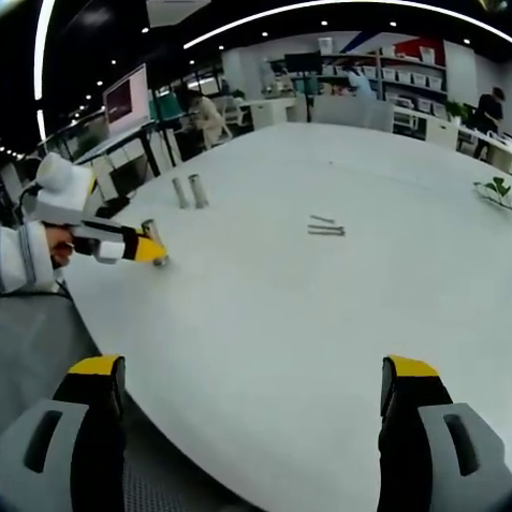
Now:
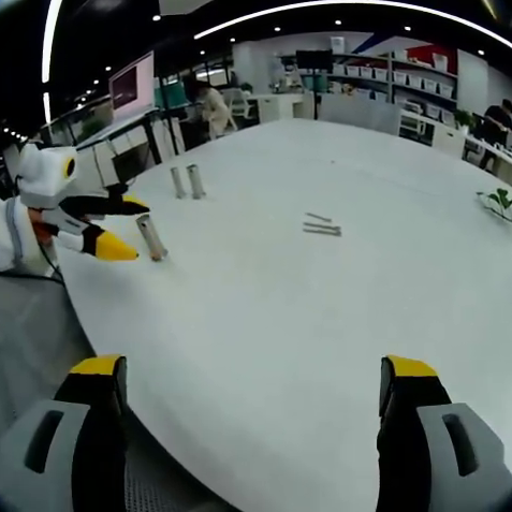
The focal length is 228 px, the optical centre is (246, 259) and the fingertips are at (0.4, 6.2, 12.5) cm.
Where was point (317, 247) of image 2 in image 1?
[320, 248]
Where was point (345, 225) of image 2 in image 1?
[347, 225]
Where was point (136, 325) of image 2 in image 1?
[146, 332]
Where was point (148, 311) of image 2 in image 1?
[158, 317]
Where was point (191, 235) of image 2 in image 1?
[197, 243]
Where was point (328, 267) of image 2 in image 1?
[334, 267]
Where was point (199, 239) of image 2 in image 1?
[205, 247]
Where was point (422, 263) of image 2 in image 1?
[424, 256]
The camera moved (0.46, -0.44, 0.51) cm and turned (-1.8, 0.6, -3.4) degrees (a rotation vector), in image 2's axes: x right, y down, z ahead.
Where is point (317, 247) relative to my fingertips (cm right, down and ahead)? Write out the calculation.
Same point in image 1: (320, 248)
Lens distortion: small
Corrected for the turn = (320, 248) rotated by (1.8, -0.6, 3.4) degrees = (318, 245)
Shift in y = 245 - 247 = -2 px, too small to triangulate
Depth ≈ 27.8 cm
Right of the camera ≈ 9.0 cm
Down from the camera ≈ -1.6 cm
From the fingertips = (right, down, depth) - fingertips = (9.0, -1.6, 27.8) - (0.4, 6.2, 12.5) = (8.6, -7.8, 15.3) cm
Would the fingertips close on that exact spot? no
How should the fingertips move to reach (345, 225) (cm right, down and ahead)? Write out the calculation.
Same point in image 1: (347, 225)
Lens distortion: small
Corrected for the turn = (347, 225) rotated by (1.8, -0.6, 3.4) degrees = (347, 224)
Shift in x = 347 - 345 = 2 px, too small to triangulate
Depth ≈ 30.3 cm
Right of the camera ≈ 14.2 cm
Down from the camera ≈ -4.8 cm
From the fingertips = (right, down, depth) - fingertips = (14.2, -4.8, 30.3) - (0.4, 6.2, 12.5) = (13.8, -11.0, 17.8) cm
Would the fingertips close on that exact spot? no
